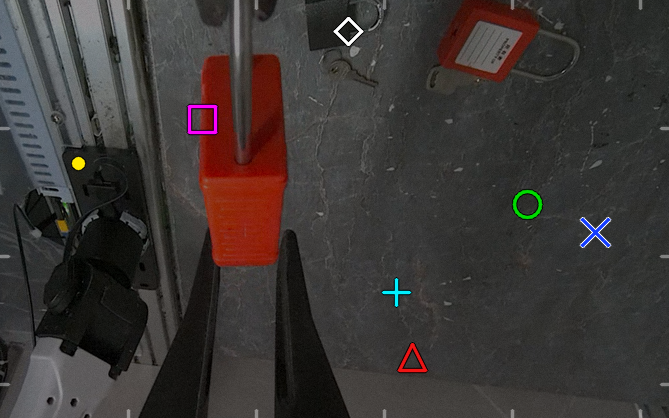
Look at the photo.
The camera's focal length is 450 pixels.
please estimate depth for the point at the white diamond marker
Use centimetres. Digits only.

32.1

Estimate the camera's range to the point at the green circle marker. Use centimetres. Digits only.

45.6

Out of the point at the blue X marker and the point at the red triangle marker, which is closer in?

point at the blue X marker

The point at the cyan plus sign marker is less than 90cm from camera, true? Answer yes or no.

yes

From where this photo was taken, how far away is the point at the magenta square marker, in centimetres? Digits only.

10.6

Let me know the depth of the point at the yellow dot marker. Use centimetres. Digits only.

37.8

